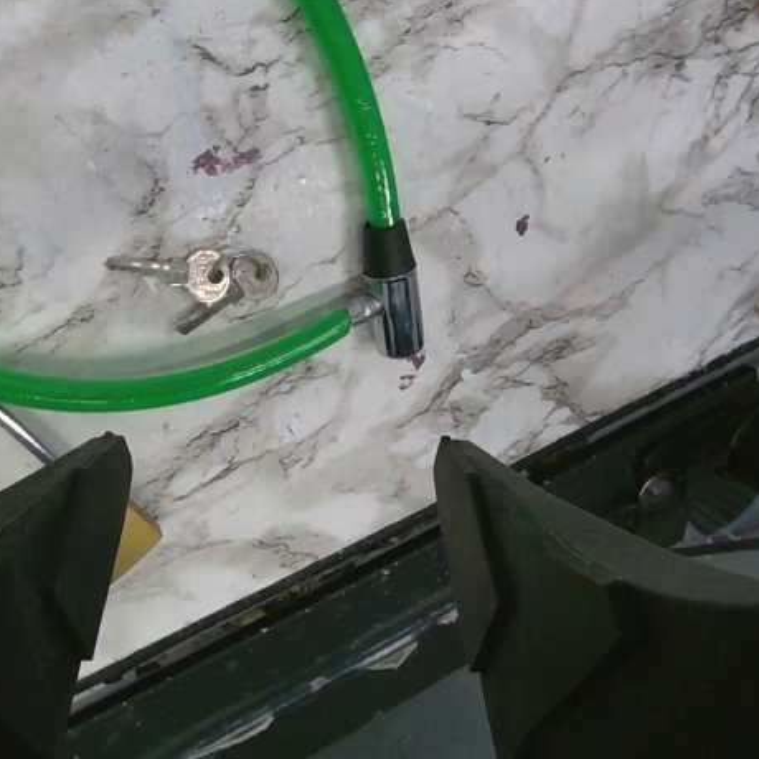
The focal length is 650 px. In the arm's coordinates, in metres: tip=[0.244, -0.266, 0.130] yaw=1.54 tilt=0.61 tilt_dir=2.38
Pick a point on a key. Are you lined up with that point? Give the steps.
Key: pixel (200, 273)
Where the gripper would land if it went straight down: (162, 303)
Offset right in the picture ≈ 0.016 m
Offset up in the picture ≈ 0.010 m
Picture right, in the arm's axes = (cos(yaw), sin(yaw)) = (cos(1.54), sin(1.54)) = (0.031, 1.000)
Picture up, in the arm's axes = (-sin(yaw), cos(yaw)) = (-1.000, 0.031)
Move = offset right × picture right + offset up × picture up = 0.016 × (0.031, 1.000) + 0.010 × (-1.000, 0.031) = (-0.010, 0.016) m
New position = tip + move = (0.244, -0.266) + (-0.010, 0.016) = (0.234, -0.250) m
Length of the move = √((-0.010)² + 0.016²) = 0.019 m
Lined up (within 0.02 m)? 0.019 < 0.02, so yes
